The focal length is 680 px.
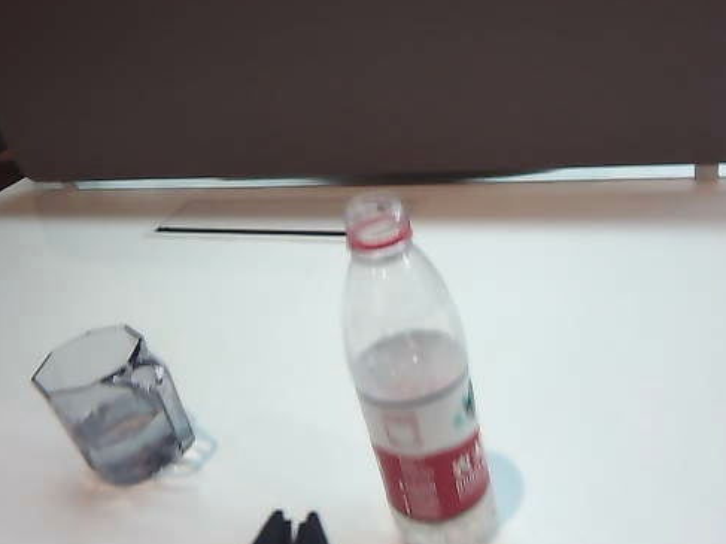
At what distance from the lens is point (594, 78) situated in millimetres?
707

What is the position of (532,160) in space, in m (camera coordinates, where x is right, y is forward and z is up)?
(0.198, 0.791, 0.130)

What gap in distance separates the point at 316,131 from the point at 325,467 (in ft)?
1.70

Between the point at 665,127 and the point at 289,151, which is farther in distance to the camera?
the point at 289,151

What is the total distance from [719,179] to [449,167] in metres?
0.30

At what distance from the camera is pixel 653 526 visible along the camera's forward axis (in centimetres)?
39.6

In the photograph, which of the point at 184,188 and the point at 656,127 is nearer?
the point at 656,127

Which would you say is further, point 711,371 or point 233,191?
point 233,191

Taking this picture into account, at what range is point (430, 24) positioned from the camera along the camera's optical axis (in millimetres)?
743

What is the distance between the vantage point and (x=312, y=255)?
0.79 meters

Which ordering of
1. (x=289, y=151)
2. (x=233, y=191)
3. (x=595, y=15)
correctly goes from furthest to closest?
(x=233, y=191), (x=289, y=151), (x=595, y=15)

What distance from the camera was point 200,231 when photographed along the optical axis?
0.92 m

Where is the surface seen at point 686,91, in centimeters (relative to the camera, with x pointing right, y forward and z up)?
(32.1, 67.9, 17.9)

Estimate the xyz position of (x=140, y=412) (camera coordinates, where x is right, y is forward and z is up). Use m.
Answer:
(-0.161, 0.490, -0.101)

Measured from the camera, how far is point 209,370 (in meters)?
0.63

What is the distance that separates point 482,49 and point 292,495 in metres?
0.51

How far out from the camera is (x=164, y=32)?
898 mm

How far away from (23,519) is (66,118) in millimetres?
739

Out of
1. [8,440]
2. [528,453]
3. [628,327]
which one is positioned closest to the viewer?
[528,453]

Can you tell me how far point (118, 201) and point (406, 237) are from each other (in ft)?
2.92

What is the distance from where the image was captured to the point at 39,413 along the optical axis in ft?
2.08

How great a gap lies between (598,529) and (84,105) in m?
0.95

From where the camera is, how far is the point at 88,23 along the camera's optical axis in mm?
944
